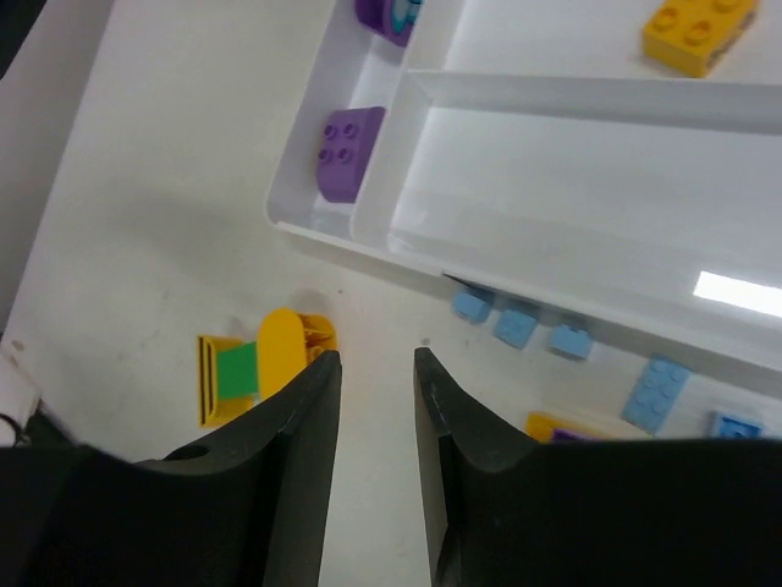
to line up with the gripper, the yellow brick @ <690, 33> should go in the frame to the left.
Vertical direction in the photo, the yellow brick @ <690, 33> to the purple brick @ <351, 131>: down.
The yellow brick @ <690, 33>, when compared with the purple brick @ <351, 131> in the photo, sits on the right.
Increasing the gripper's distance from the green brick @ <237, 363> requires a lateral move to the right.
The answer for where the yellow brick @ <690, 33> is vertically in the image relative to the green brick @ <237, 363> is up.
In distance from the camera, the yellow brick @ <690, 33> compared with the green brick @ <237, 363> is closer.
